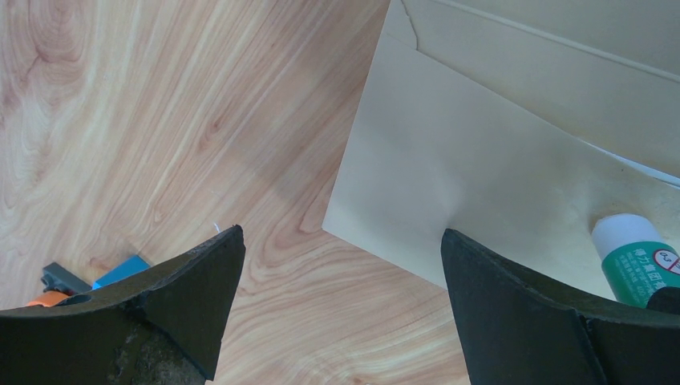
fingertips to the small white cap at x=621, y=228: 10.0 cm
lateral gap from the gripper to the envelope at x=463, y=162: right 4.7 cm
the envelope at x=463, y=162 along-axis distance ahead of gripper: 1.4 cm
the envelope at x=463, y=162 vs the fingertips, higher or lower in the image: higher
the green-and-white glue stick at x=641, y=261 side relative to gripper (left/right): right
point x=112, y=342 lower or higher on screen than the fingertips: lower
